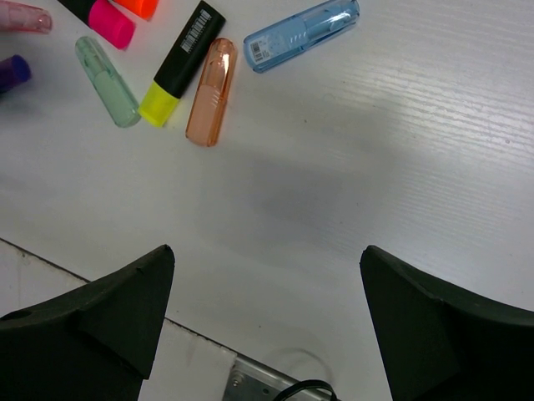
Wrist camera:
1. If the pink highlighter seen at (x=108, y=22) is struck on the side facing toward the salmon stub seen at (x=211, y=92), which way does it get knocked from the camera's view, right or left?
left
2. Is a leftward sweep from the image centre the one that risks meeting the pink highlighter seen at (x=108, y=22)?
yes
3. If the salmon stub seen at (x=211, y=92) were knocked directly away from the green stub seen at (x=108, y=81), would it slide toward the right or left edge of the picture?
right
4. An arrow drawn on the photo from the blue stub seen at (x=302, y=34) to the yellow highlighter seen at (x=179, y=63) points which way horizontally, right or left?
left
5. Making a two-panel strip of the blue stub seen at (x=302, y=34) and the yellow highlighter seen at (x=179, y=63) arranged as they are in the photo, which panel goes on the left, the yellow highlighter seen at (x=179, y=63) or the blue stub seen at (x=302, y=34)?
the yellow highlighter
